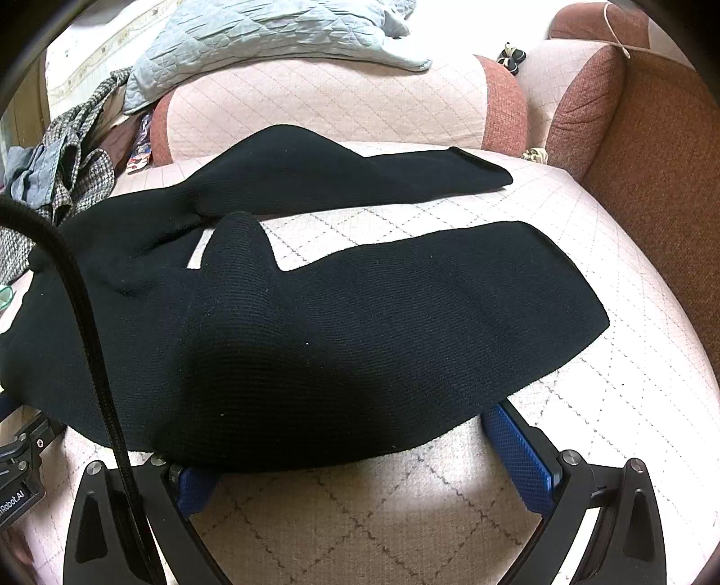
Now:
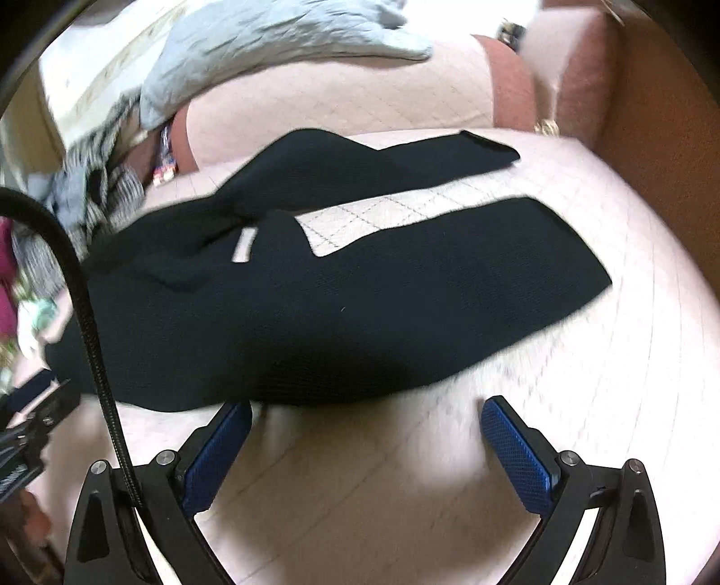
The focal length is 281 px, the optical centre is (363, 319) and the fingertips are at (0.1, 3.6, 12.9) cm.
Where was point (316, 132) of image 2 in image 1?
[296, 130]
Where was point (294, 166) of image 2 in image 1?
[267, 164]
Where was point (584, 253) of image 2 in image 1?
[583, 288]
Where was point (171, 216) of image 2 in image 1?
[124, 207]
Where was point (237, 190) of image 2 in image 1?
[202, 185]
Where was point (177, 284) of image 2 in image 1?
[123, 287]
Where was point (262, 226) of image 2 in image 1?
[221, 229]
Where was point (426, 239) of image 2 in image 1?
[409, 260]
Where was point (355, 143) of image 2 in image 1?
[339, 147]
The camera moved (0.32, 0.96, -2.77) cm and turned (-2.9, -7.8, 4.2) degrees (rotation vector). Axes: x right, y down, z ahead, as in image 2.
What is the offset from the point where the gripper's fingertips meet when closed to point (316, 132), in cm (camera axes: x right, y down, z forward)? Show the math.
In image 1: (296, 130)
Lens distortion: too large to triangulate
Depth by eye ≈ 24.2 cm
Right of the camera ≈ -4.9 cm
Down from the camera ≈ -19.5 cm
From the fingertips = (right, down, depth) − fingertips = (-4.9, -19.5, 24.2) − (0.1, 3.6, 12.9) = (-5.0, -23.1, 11.3) cm
Would closing now pinch that exact spot? no
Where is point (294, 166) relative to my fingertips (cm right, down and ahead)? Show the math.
In image 1: (267, 164)
Lens distortion: too large to triangulate
Depth by eye ≈ 21.8 cm
Right of the camera ≈ -6.2 cm
Down from the camera ≈ -13.6 cm
From the fingertips = (right, down, depth) − fingertips = (-6.2, -13.6, 21.8) − (0.1, 3.6, 12.9) = (-6.3, -17.2, 8.9) cm
Would closing now pinch that exact spot? no
